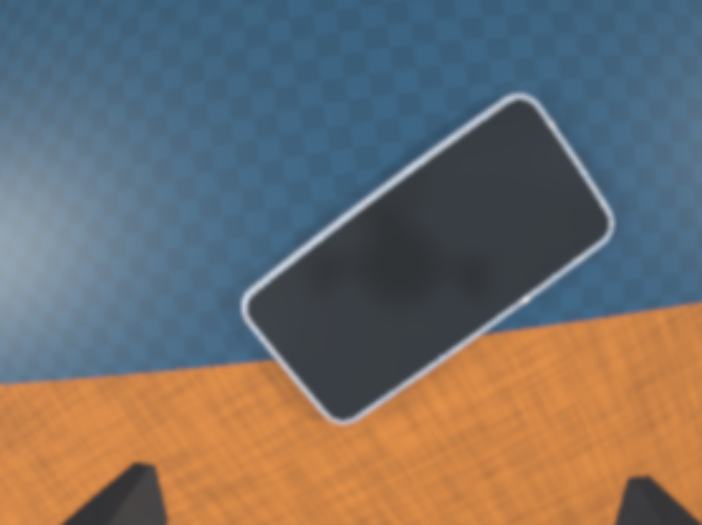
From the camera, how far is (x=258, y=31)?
0.661 feet

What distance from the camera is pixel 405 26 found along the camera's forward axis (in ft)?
0.642

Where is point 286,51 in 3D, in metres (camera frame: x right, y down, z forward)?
(-0.027, -0.084, 0.202)

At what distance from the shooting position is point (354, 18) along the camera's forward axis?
0.647 ft

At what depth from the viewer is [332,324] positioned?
20.8 cm

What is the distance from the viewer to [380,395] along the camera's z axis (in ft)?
0.690

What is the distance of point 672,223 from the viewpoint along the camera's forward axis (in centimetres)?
19.6

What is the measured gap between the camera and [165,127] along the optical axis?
0.691 feet

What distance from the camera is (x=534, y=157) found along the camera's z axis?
0.191 metres

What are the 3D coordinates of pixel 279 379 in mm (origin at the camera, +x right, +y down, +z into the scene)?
(-31, 50, 224)

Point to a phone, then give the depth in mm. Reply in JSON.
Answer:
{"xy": [430, 261], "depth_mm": 200}
